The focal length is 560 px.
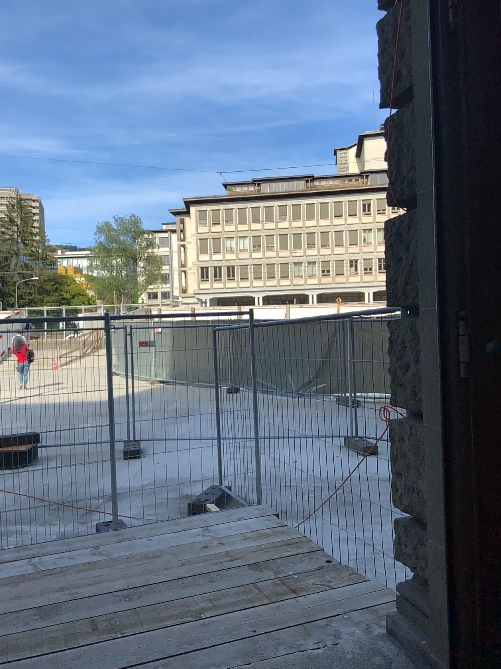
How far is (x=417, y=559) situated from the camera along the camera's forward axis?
260cm

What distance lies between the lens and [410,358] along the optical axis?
2.69 meters

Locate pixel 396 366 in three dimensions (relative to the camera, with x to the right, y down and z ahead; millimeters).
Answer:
(746, 196, 2824)

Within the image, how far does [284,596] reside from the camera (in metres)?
3.26

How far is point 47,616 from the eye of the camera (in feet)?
10.2

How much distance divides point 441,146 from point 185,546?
3.28 meters

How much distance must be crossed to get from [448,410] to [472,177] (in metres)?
0.81

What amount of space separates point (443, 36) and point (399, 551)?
2.35 meters

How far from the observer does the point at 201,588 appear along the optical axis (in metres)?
3.39

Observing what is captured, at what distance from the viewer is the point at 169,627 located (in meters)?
2.96

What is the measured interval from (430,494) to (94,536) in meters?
2.98

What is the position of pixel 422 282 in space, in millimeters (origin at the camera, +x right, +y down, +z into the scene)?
(761, -197, 2447)

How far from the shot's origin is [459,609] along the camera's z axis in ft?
6.47

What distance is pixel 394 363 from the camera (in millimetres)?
2854

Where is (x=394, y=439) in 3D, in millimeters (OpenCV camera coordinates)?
(742, 573, 2861)

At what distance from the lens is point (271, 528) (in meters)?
4.40

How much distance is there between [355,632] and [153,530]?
2.15 metres
